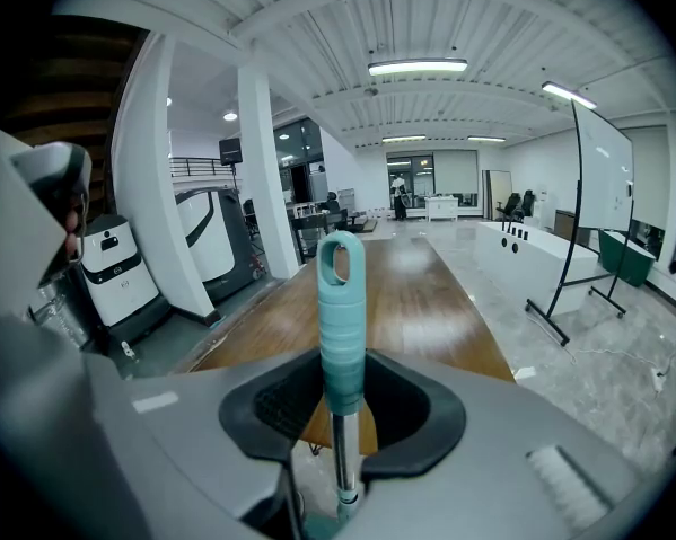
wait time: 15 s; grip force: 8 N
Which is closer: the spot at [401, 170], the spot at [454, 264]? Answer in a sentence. Of the spot at [401, 170] and the spot at [454, 264], nearest the camera position is the spot at [454, 264].
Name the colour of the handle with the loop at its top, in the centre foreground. Teal
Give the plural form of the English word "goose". Geese
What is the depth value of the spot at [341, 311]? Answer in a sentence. The z-distance from the camera to the spot at [341, 311] is 0.09 m.
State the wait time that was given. 15 s
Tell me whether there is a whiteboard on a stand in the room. Yes, a whiteboard on a stand is on the right side.
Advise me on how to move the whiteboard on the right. Hold its frame and roll it slowly.
